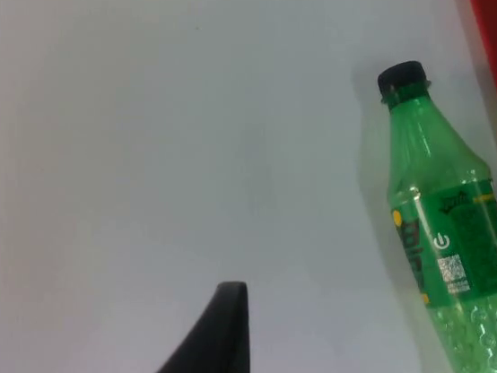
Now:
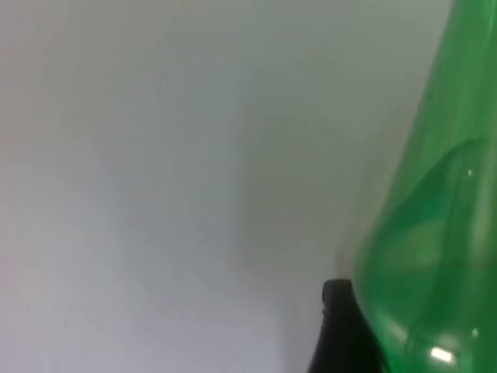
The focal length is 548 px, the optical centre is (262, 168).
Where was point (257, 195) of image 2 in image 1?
[367, 190]
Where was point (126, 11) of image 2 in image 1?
[319, 138]
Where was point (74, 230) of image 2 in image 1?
[307, 208]
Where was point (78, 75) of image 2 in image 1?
[306, 158]
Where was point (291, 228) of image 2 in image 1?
[380, 201]
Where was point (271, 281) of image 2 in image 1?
[376, 220]
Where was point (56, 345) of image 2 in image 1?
[303, 251]
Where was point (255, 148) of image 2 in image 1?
[364, 175]
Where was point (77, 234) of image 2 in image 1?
[308, 209]
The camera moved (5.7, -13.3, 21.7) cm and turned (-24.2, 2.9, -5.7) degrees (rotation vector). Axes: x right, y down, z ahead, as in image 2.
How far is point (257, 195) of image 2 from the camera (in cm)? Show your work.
Same point in image 1: (367, 190)
Lens distortion: small
Without the rotation = (367, 190) rotated by (24.2, -2.9, 5.7) degrees = (354, -41)
Disparity in y = -41 − 195 = -236 px
Pixels from centre = -41 − 168 = -209 px
Depth = (focal length × move down − pixels from centre × move ahead) / disparity = (548 × (-13.3) − (-209) × 21.7) / (-236) = (-7288.4 − (-4535.3)) / (-236) = -2753.1 / (-236) = 11.7 cm
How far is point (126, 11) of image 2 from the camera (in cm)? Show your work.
Same point in image 1: (319, 138)
Lens distortion: small
Without the rotation = (319, 138) rotated by (24.2, -2.9, 5.7) degrees = (311, -109)
Disparity in x = 311 − 126 = 185 px
Pixels from centre = 311 − 262 = 49 px
Depth = (focal length × move right − pixels from centre × move ahead) / disparity = (548 × 5.7 − 49 × 21.7) / 185 = (3123.6 − 1063.3) / 185 = 2060.3 / 185 = 11.1 cm
